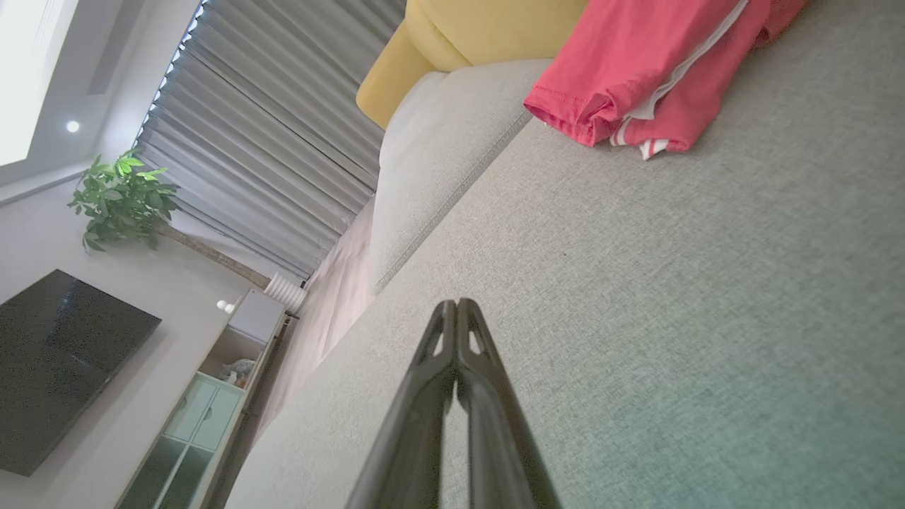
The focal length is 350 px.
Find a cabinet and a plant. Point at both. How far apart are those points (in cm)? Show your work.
Cabinet: pixel (213, 396), depth ≈ 213.1 cm
Plant: pixel (120, 198), depth ≈ 265.8 cm
Offset across the image ≈ 178.9 cm
Depth offset = 265.8 - 213.1 = 52.7 cm
Total distance = sqrt(offset across the image^2 + depth offset^2) = sqrt(178.9^2 + 52.7^2) = 186.5 cm
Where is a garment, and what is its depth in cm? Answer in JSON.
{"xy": [651, 63], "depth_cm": 17.8}
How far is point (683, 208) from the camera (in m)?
0.163
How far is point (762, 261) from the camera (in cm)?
12.7
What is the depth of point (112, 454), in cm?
182.0
